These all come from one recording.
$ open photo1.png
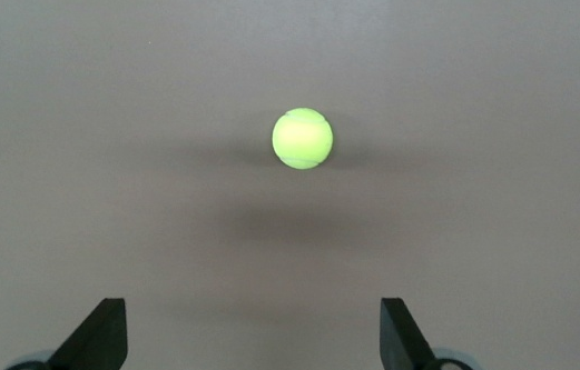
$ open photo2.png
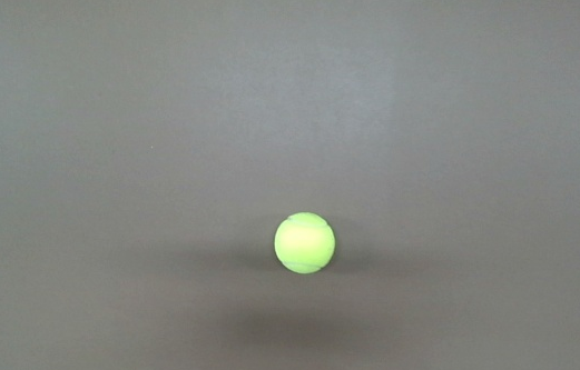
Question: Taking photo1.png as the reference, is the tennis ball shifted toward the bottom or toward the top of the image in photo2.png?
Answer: Toward the bottom.

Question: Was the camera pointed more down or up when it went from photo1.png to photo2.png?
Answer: Up.

